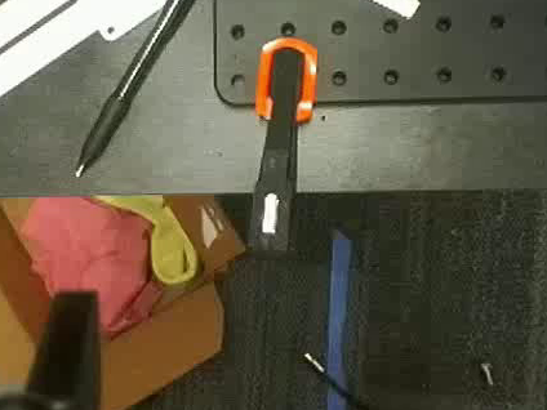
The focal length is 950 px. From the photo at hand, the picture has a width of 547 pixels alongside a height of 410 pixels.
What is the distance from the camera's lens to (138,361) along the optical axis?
4.034ft

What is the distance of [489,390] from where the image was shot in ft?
4.383

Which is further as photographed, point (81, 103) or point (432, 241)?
point (432, 241)

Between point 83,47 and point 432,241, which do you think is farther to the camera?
point 432,241

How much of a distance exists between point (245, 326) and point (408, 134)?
0.925 metres

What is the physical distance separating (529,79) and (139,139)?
19.0cm

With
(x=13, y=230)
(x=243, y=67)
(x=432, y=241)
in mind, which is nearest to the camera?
(x=243, y=67)

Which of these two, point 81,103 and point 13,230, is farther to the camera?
point 13,230

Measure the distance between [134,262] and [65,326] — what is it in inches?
42.42

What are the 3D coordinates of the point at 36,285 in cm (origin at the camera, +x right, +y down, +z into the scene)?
(-29.5, 10.1, 115.6)

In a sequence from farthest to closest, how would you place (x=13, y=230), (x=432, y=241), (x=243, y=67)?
(x=432, y=241), (x=13, y=230), (x=243, y=67)

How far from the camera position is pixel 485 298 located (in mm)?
1335

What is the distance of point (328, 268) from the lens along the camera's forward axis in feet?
4.433

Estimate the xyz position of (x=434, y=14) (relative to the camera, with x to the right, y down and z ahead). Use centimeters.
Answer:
(7.5, -9.1, 45.8)

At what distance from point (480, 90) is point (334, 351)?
0.932m

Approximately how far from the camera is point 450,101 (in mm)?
465

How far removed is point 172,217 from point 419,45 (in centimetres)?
80.1

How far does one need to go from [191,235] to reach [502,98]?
2.681ft

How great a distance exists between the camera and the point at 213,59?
47.2 centimetres

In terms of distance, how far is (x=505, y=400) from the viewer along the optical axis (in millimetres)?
1335

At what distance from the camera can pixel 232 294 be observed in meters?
1.364

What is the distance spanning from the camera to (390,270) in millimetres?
1345

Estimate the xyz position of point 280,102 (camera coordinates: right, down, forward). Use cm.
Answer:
(0.3, -4.8, 44.2)
